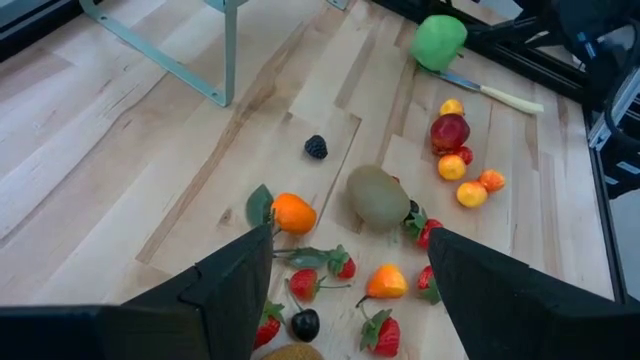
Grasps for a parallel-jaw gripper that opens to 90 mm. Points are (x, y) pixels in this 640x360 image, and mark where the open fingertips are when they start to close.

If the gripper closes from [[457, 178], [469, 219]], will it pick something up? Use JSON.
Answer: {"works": false, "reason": "blocked"}

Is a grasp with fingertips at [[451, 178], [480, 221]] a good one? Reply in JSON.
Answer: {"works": false, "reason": "blocked"}

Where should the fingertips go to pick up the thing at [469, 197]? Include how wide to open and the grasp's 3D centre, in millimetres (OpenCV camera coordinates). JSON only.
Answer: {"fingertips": [[443, 185], [487, 213]], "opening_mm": 61, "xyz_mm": [172, 20, 389]}

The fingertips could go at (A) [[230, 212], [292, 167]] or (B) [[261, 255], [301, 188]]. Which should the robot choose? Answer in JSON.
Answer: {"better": "B", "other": "misses"}

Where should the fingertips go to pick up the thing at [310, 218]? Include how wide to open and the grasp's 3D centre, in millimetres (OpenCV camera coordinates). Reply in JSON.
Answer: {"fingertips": [[254, 202], [325, 241]], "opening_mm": 77, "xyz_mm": [-31, 38, 312]}

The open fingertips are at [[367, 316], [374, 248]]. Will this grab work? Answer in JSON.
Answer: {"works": false, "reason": "blocked"}

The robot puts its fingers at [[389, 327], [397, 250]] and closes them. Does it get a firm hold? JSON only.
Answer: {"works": false, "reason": "blocked"}

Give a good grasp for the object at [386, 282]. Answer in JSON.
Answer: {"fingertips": [[354, 276], [411, 292]]}

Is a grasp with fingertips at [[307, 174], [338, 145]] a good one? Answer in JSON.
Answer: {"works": false, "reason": "slips"}

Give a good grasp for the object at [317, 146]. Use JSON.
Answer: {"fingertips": [[296, 163], [332, 139]]}

